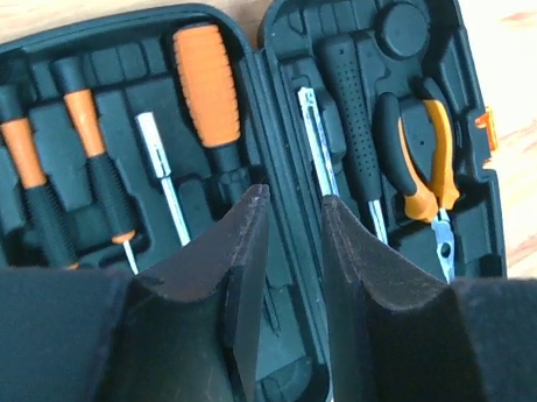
If we want the thick orange handle near (202, 60) and the black ribbed handle near (47, 217) less likely to touch, which way should the black ribbed handle near (47, 217) be nudged sideways in the picture, right or left?
(A) left (B) right
A
Within the frame, could more equal-width items be lined up side by side to the left of the black ribbed handle near (47, 217) than to its right?
(A) no (B) yes
A
